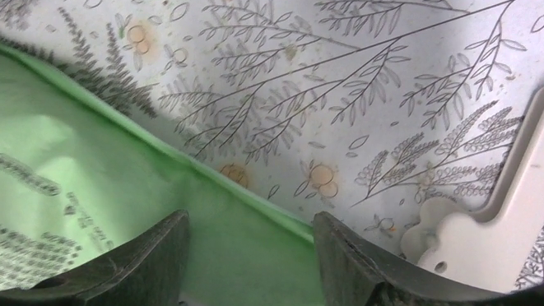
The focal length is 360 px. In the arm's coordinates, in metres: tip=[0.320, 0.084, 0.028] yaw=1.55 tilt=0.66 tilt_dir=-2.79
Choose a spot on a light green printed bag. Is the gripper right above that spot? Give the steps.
Light green printed bag: at (39, 180)
Going straight down, the gripper lands at: (259, 208)
Offset right in the image ≈ -0.084 m
Offset up in the image ≈ 0.017 m
Image right, in the arm's axes = (cos(yaw), sin(yaw)) = (cos(1.55), sin(1.55)) = (0.021, 1.000)
Image up, in the arm's axes = (-sin(yaw), cos(yaw)) = (-1.000, 0.021)
Move = offset right * image right + offset up * image up = -0.084 * (0.021, 1.000) + 0.017 * (-1.000, 0.021) = (-0.019, -0.084) m
Target = tip + move = (0.320, 0.084) + (-0.019, -0.084) = (0.301, 0.000) m
Length of the move = sqrt((-0.019)^2 + (-0.084)^2) = 0.086 m
Lined up (within 0.02 m)? 0.086 >= 0.02, so no
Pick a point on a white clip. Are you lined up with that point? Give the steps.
White clip: at (470, 246)
Going straight down, the gripper lands at: (259, 208)
Offset right in the image ≈ 0.090 m
Offset up in the image ≈ -0.012 m
Image right, in the arm's axes = (cos(yaw), sin(yaw)) = (cos(1.55), sin(1.55)) = (0.021, 1.000)
Image up, in the arm's axes = (-sin(yaw), cos(yaw)) = (-1.000, 0.021)
Move = offset right * image right + offset up * image up = 0.090 * (0.021, 1.000) + (-0.012) * (-1.000, 0.021) = (0.014, 0.090) m
Target = tip + move = (0.320, 0.084) + (0.014, 0.090) = (0.334, 0.174) m
Length of the move = sqrt(0.014^2 + 0.090^2) = 0.091 m
Lined up (within 0.02 m)? 0.091 >= 0.02, so no
